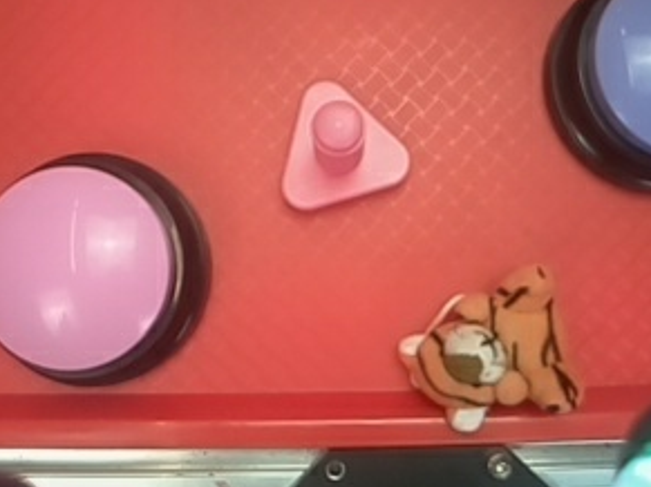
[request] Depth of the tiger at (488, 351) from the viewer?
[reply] 10 inches
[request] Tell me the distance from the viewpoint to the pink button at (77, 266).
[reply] 10 inches
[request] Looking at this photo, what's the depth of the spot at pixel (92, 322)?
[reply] 10 inches
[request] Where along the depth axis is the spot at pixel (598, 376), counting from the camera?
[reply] 11 inches
